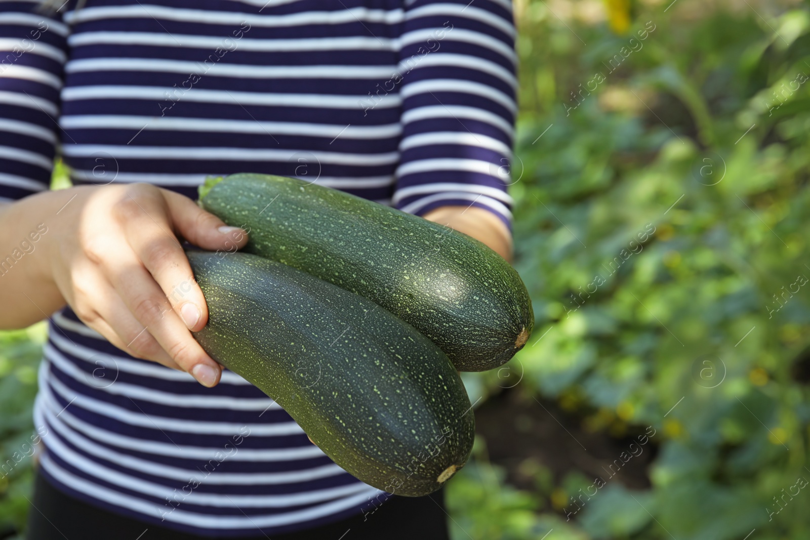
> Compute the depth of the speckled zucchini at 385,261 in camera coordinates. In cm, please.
52.9 cm
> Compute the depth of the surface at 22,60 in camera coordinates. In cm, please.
59.6 cm
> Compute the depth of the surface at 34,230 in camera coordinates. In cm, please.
54.7 cm
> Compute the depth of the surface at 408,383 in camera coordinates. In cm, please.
48.9 cm
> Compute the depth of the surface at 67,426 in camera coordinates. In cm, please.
65.7 cm
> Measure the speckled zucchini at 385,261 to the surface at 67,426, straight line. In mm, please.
283 mm
